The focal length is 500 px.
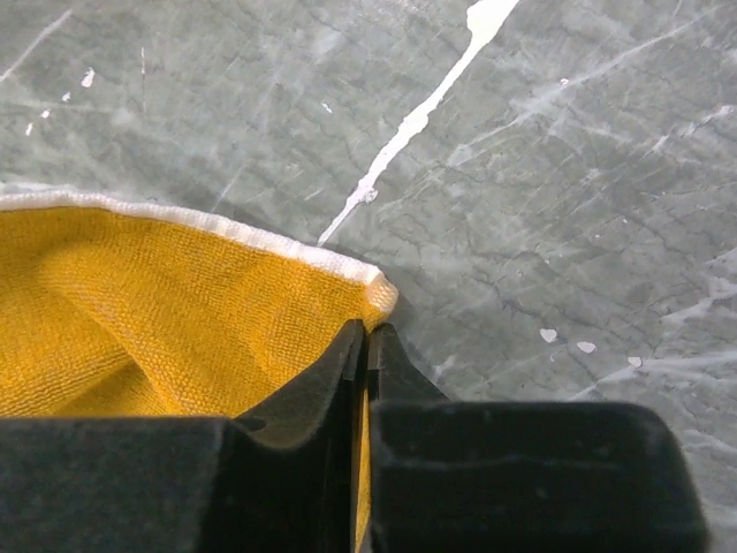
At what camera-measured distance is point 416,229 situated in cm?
14.8

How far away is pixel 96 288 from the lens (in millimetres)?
166

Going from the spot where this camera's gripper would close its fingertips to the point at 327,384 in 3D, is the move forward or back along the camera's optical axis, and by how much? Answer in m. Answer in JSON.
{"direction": "back", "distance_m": 0.055}

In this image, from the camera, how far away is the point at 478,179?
14.2 cm

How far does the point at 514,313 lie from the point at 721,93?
0.256ft

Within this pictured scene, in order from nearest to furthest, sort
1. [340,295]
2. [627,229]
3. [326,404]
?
1. [326,404]
2. [627,229]
3. [340,295]

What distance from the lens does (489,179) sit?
0.462 feet

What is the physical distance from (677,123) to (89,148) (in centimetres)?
18.5

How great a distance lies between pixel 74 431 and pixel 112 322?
0.144 meters

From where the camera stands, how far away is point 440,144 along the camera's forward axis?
0.144m

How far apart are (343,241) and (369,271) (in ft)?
0.041

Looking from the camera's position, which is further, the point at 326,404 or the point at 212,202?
the point at 212,202

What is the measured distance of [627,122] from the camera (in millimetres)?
130

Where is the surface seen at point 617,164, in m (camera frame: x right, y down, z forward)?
(0.067, -0.030, 0.131)

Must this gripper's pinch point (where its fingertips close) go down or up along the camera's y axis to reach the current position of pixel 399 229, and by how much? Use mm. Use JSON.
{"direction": "up", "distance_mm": 32}

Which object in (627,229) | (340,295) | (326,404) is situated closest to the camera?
(326,404)

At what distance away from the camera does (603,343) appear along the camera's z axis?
136 millimetres

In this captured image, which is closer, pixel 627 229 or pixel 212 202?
pixel 627 229

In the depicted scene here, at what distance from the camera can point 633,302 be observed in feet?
0.437

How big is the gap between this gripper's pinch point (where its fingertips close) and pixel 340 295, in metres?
0.016

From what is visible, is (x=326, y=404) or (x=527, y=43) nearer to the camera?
(x=326, y=404)

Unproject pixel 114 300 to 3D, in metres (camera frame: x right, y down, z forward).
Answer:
(-0.082, 0.008, 0.165)

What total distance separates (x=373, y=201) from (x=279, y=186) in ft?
0.102

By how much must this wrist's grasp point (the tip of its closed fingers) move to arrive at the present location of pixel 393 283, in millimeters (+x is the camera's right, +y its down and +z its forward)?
(7, -16, 1)

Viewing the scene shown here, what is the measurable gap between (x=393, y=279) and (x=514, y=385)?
0.047 meters

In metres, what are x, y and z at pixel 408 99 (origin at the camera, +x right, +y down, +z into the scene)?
(0.012, -0.052, 0.145)

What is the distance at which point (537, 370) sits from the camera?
142mm
